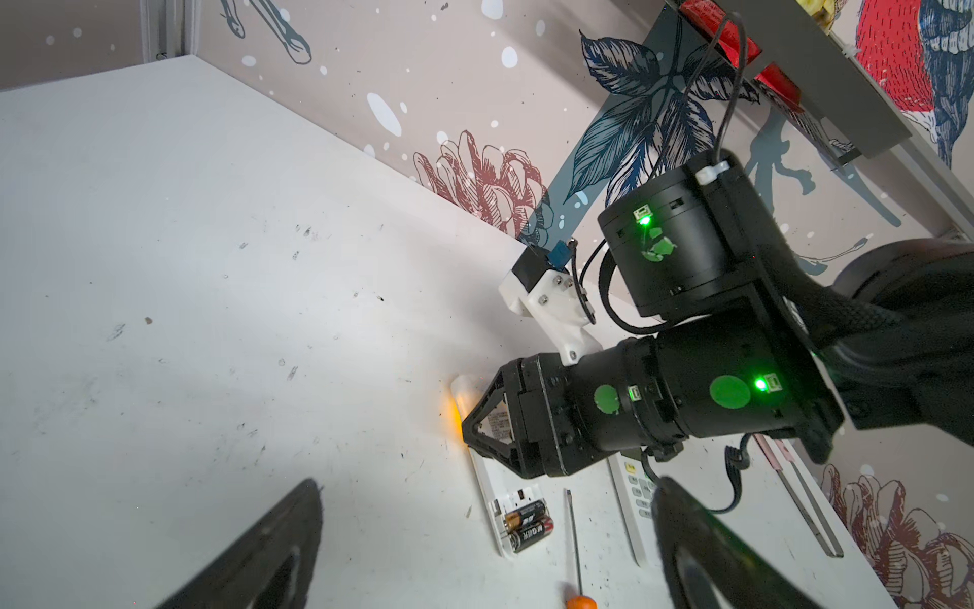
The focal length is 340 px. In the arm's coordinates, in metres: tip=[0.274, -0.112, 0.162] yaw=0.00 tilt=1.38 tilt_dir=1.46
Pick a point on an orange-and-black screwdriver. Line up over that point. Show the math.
Orange-and-black screwdriver: pixel (574, 544)
Where the gripper would land: below the picture
Offset right in the picture ≈ 0.177 m
Offset up in the picture ≈ 0.056 m
Picture right, in the arm's axes = (cos(yaw), sin(yaw)) = (cos(0.00), sin(0.00)) = (1.000, 0.000)
Picture up, in the arm's axes = (-sin(yaw), cos(yaw)) = (0.000, 1.000)
Move = offset right × picture right + offset up × picture up = 0.177 × (1.000, 0.000) + 0.056 × (0.000, 1.000) = (0.177, 0.056) m
New position = tip + move = (0.274, -0.112) + (0.177, 0.056) = (0.451, -0.056) m
Length of the move = √(0.177² + 0.056²) = 0.186 m
Lined up before the move (within 0.02 m)? 0.186 ≥ 0.02, so no
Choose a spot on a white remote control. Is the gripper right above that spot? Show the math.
White remote control: pixel (488, 488)
Where the gripper would land: below the picture
Offset right in the picture ≈ 0.090 m
Offset up in the picture ≈ 0.074 m
Picture right, in the arm's axes = (cos(yaw), sin(yaw)) = (cos(0.00), sin(0.00)) = (1.000, 0.000)
Picture up, in the arm's axes = (-sin(yaw), cos(yaw)) = (0.000, 1.000)
Move = offset right × picture right + offset up × picture up = 0.090 × (1.000, 0.000) + 0.074 × (0.000, 1.000) = (0.090, 0.074) m
New position = tip + move = (0.274, -0.112) + (0.090, 0.074) = (0.364, -0.038) m
Length of the move = √(0.090² + 0.074²) = 0.117 m
Lined up (within 0.02 m)? 0.117 ≥ 0.02, so no
